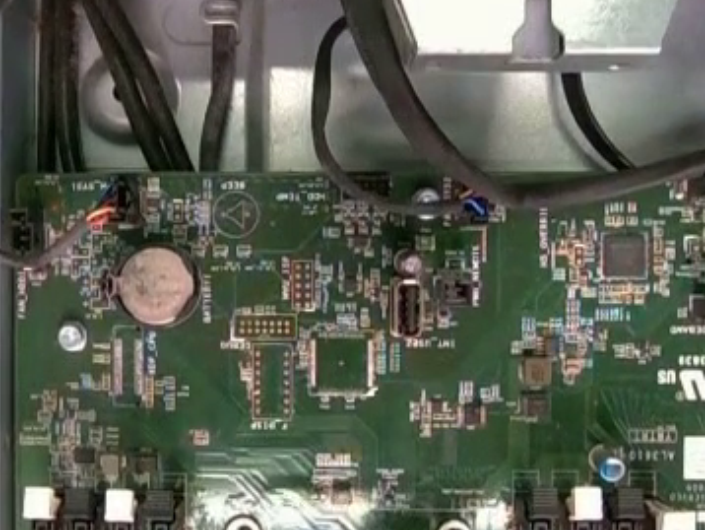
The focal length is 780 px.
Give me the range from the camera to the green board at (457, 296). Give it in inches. 8.0 inches.
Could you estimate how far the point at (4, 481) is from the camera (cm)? 20.0 centimeters.
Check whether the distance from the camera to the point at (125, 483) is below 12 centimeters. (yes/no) No.
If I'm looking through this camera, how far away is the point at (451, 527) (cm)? 20.6 centimeters.
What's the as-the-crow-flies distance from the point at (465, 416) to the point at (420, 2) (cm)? 11.7 centimeters.
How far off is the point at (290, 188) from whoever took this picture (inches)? 8.1 inches.
